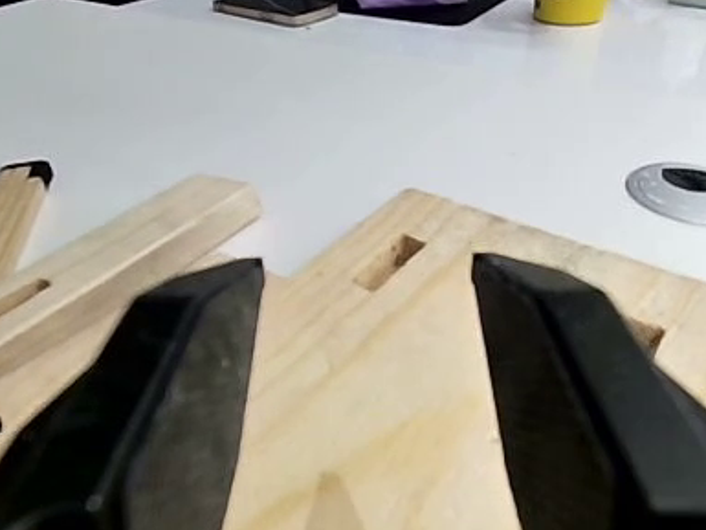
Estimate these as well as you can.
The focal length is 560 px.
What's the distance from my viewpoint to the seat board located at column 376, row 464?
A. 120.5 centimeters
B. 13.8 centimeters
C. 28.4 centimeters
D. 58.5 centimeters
B. 13.8 centimeters

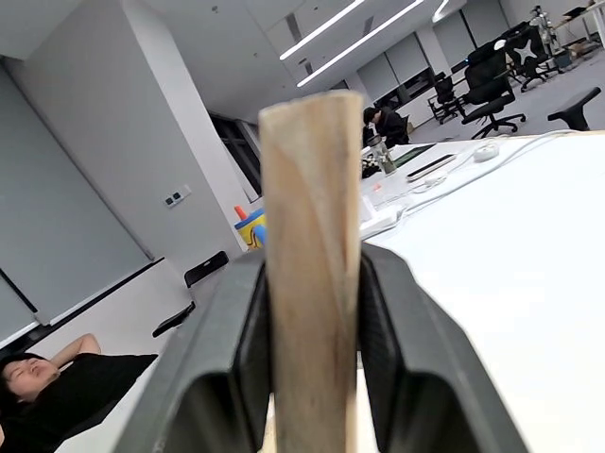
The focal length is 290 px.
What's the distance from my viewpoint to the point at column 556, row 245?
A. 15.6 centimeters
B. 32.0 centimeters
B. 32.0 centimeters

